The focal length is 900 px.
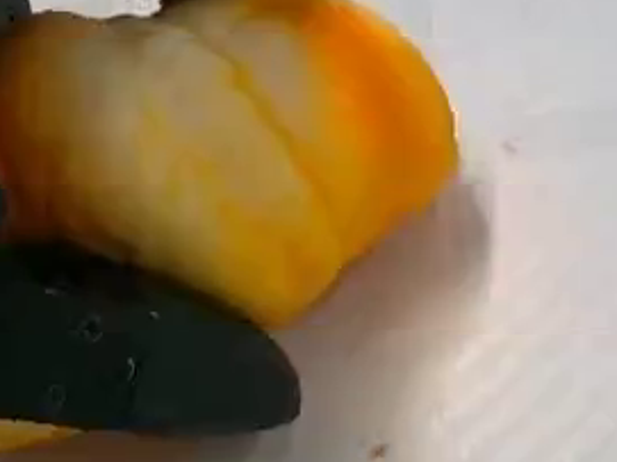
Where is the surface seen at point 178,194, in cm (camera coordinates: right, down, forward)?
(-1.7, -0.5, 11.7)

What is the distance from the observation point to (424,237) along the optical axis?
15.7cm

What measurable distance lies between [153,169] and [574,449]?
0.064m

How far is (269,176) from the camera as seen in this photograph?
12.3 cm

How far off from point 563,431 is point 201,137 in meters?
0.060

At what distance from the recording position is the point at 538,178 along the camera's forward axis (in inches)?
6.32

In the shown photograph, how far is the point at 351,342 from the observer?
14.5 centimetres

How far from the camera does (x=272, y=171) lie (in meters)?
0.123

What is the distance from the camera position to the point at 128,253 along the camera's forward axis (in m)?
0.118

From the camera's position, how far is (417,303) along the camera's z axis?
147 millimetres

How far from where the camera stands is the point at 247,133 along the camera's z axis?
0.399 feet

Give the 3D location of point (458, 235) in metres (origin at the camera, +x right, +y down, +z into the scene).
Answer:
(0.024, 0.000, 0.155)

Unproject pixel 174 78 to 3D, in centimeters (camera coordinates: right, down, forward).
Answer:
(-1.8, -2.0, 11.8)

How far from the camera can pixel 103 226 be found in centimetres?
11.6
